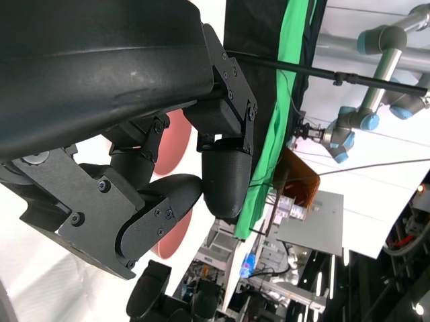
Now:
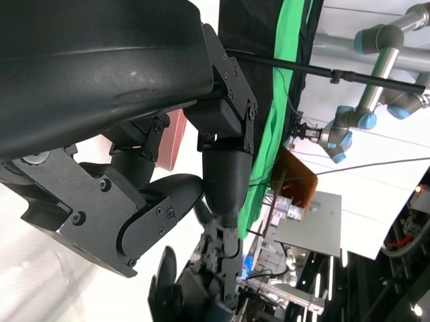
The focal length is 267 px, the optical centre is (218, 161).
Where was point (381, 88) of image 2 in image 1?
[383, 90]
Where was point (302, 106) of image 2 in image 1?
[304, 106]
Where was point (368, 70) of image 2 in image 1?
[371, 71]
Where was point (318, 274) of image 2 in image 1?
[320, 272]
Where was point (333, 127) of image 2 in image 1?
[336, 127]
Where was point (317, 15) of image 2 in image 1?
[320, 17]
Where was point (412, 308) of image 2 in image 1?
[414, 307]
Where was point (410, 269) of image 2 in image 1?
[412, 268]
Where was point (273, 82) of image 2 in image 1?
[276, 84]
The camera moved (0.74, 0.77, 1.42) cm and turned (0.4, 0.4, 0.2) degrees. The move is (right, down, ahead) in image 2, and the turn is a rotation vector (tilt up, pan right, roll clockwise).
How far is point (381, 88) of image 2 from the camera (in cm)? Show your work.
Same point in image 1: (383, 90)
Lens distortion: small
Without the rotation = (383, 90) rotated by (-0.4, -0.4, -0.2) degrees = (380, 92)
Disparity in y = 92 - 88 = 4 px, too small to triangulate
Depth: about 114.1 cm
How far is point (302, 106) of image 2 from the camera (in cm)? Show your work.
Same point in image 1: (304, 106)
Lens distortion: small
Without the rotation = (304, 106) rotated by (-0.4, -0.4, -0.2) degrees = (302, 108)
Disparity in y = 108 - 106 = 2 px, too small to triangulate
Depth: about 202.6 cm
